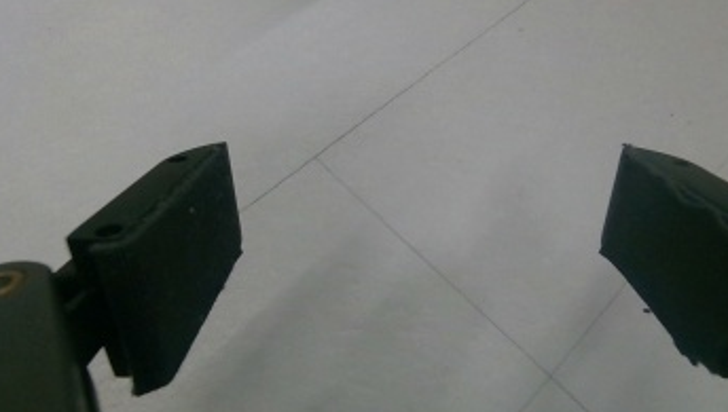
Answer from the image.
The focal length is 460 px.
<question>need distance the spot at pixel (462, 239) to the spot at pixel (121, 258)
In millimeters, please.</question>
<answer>It comes to 92 millimeters.</answer>
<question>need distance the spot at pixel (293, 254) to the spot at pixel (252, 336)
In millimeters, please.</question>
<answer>It comes to 25 millimeters.</answer>
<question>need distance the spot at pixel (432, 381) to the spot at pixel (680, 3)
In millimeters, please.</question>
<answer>It comes to 174 millimeters.</answer>
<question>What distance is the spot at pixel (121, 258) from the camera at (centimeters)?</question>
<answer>It's about 6.2 centimeters away.</answer>
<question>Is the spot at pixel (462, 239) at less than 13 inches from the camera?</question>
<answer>Yep</answer>
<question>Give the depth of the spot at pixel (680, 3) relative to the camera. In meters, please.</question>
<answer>I'd say 0.173 meters.</answer>
